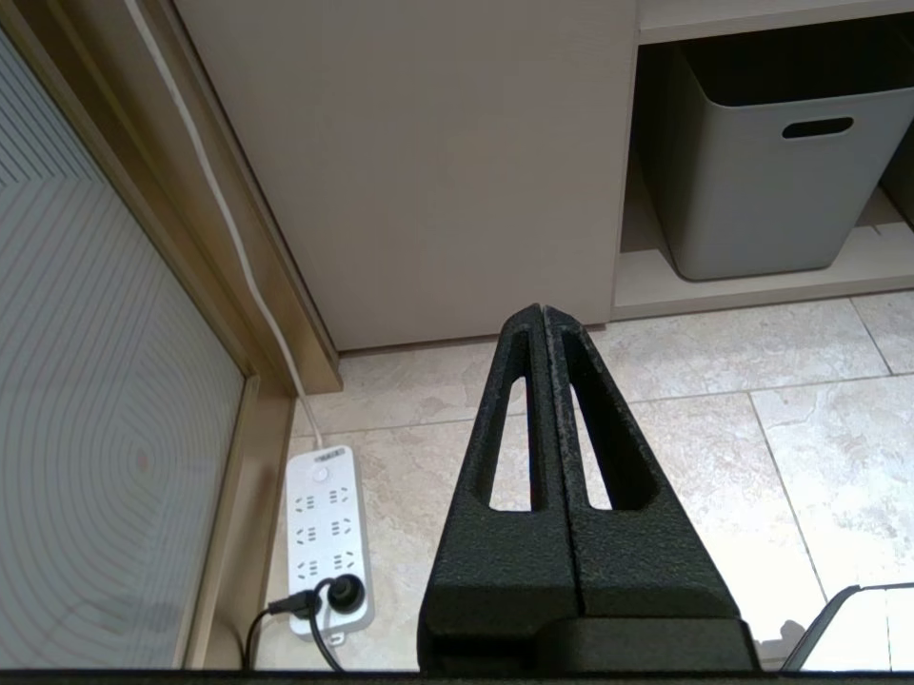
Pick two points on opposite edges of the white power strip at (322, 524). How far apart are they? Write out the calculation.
Physical span ≈ 24.5 cm
Endpoints: (314, 451), (337, 646)
Span in the image = √((337 - 314)² + (646 - 451)²) = 196 px
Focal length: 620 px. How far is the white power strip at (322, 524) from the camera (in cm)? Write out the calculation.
Depth = focal length × physical span / span in the image = 620 × 24.5 / 196 = 77.5 cm
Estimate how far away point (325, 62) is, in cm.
58.4
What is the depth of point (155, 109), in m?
0.56
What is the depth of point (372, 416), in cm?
89.6
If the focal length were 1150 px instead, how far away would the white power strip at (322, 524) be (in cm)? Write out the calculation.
Depth = focal length × physical span / span in the image = 1150 × 24.5 / 196 = 143.8 cm
